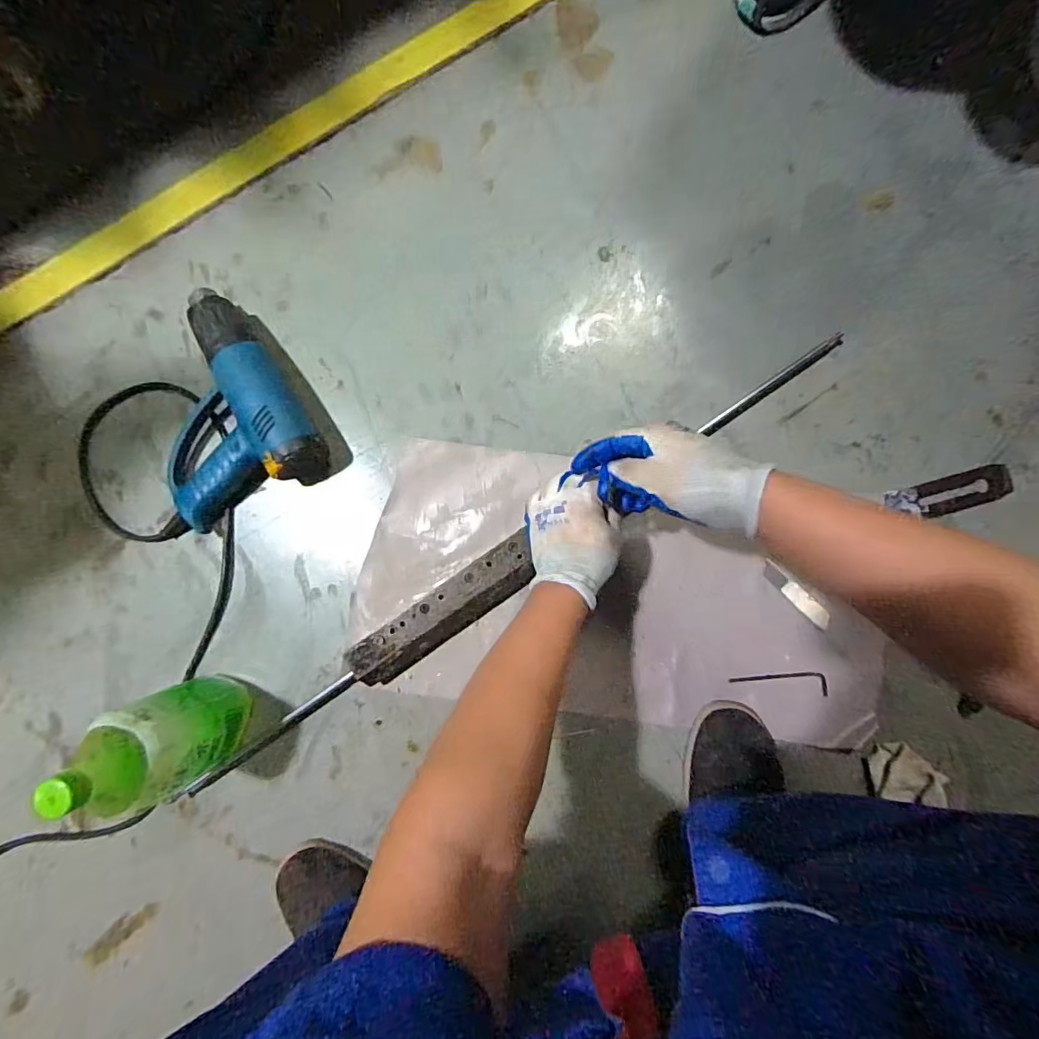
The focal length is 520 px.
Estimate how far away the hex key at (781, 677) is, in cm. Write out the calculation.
Endpoints: (728, 679), (828, 693)
Physical size ≈ 12.0 cm
Apparent size = sqrt((828 - 728)^2 + (693 - 679)^2) = 101 px
Depth = focal length * physical size / apparent size = 520 * 12.0 / 101 = 61.8 cm
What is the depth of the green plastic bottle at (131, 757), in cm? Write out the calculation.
Endpoints: (31, 802), (254, 707)
Physical size ≈ 23.8 cm
Apparent size = sqrt((254 - 31)^2 + (802 - 707)^2) = 242 px
Depth = focal length * physical size / apparent size = 520 * 23.8 / 242 = 51.1 cm
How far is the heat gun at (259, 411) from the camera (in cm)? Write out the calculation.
Endpoints: (208, 290), (208, 533)
Physical size ≈ 28.2 cm
Apparent size = 533 - 290 = 243 px
Depth = focal length * physical size / apparent size = 520 * 28.2 / 243 = 60.3 cm
